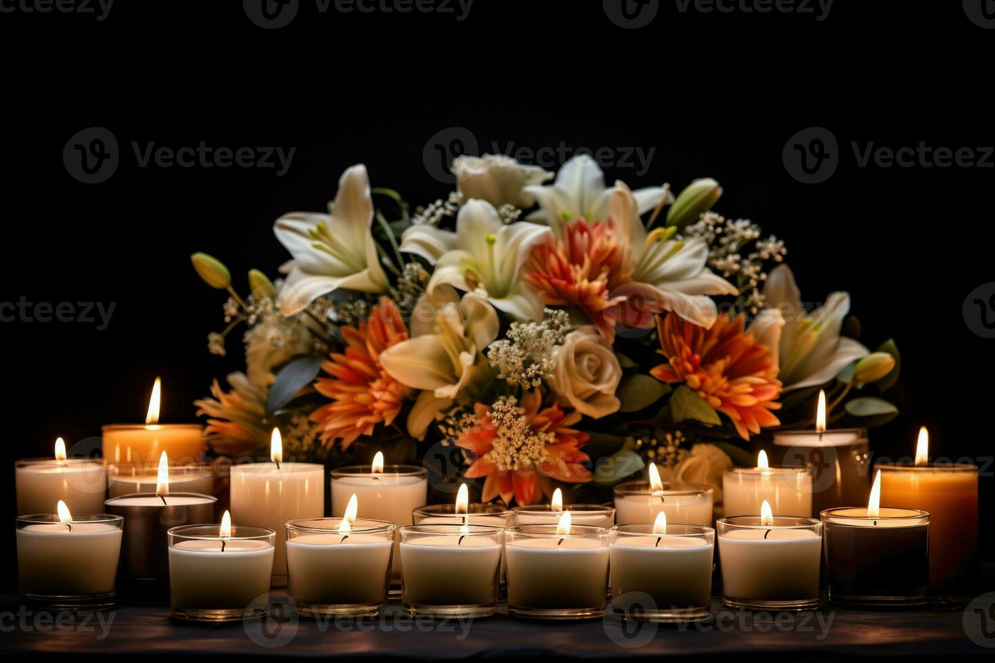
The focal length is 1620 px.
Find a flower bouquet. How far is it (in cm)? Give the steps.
Position in the image: (531, 334)
Edges: (212, 334), (893, 344)
Apparent size = √((893 - 212)² + (344 - 334)²) = 681 px
True size ≈ 46.2 cm
Distance = focal length × true size / apparent size = 1620 × 46.2 / 681 = 109.9 cm
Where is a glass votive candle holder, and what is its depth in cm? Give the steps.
Position in the image: (340, 565)
Edges: (287, 563), (389, 567)
Apparent size = √((389 - 287)² + (567 - 563)²) = 102 px
True size ≈ 5.8 cm
Distance = focal length × true size / apparent size = 1620 × 5.8 / 102 = 92.1 cm
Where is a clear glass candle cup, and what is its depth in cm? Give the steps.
Position in the image: (220, 572)
Edges: (169, 584), (272, 559)
Apparent size = √((272 - 169)² + (584 - 559)²) = 106 px
True size ≈ 5.9 cm
Distance = focal length × true size / apparent size = 1620 × 5.9 / 106 = 90.2 cm
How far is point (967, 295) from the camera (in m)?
1.235
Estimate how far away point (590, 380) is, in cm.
104.5
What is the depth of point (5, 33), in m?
1.218
